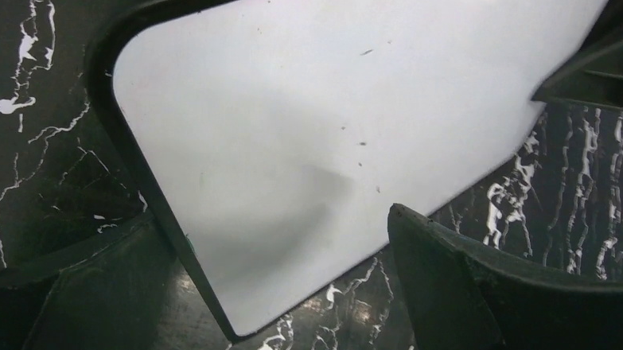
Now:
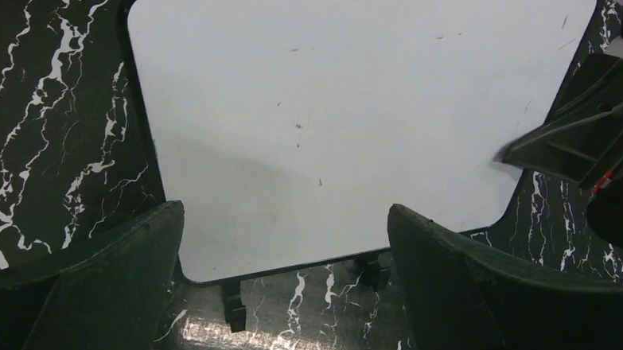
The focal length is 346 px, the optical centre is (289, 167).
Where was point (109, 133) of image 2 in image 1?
[26, 55]
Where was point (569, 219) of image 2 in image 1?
[615, 206]
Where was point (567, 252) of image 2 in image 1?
[608, 244]
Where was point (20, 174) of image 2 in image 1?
out of view
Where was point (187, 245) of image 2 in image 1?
hidden
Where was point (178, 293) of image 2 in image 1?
hidden
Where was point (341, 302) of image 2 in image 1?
[347, 301]
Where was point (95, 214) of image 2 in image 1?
[4, 176]
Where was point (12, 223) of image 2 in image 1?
out of view
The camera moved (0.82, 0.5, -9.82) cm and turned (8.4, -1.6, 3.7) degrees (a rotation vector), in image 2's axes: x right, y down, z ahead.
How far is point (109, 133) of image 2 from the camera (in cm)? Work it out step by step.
Match in image 1: (26, 55)
Lens distortion: small
With the camera's turn undone = (26, 55) rotated by (-8.4, 1.6, -3.7) degrees = (44, 126)
Shift in x = 44 − 109 = -65 px
Pixels from centre = 44 − 289 = -245 px
Depth = (focal length × move right − pixels from centre × move ahead) / shift = (346 × 0.82 − (-245) × (-9.82)) / (-65) = (283.72 − 2405.9) / (-65) = -2122.18 / (-65) = 32.6 cm
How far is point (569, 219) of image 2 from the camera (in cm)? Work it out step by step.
Match in image 1: (615, 206)
Lens distortion: small
With the camera's turn undone = (615, 206) rotated by (-8.4, 1.6, -3.7) degrees = (645, 238)
Shift in x = 645 − 569 = 76 px
Pixels from centre = 645 − 289 = 356 px
Depth = (focal length × move right − pixels from centre × move ahead) / shift = (346 × 0.82 − 356 × (-9.82)) / 76 = (283.72 − (-3495.92)) / 76 = 3779.64 / 76 = 49.7 cm
